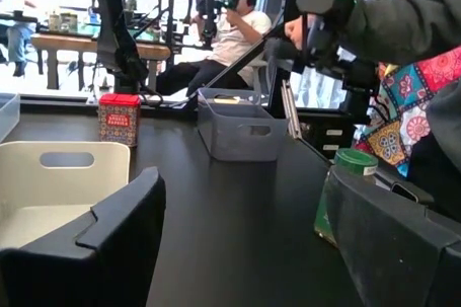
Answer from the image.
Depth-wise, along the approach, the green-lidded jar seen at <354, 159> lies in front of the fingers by twenty-three centimetres.
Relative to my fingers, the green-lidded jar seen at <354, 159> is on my right.
